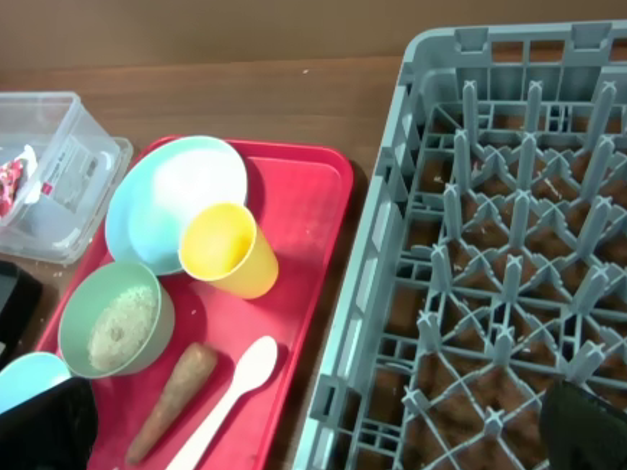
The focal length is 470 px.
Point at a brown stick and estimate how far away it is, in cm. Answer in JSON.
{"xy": [196, 364], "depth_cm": 42.4}
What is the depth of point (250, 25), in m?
0.593
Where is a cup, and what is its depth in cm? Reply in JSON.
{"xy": [244, 267], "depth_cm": 40.2}
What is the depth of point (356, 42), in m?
0.572
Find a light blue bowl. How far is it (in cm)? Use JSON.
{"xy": [36, 371], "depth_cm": 47.0}
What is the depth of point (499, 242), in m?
0.420
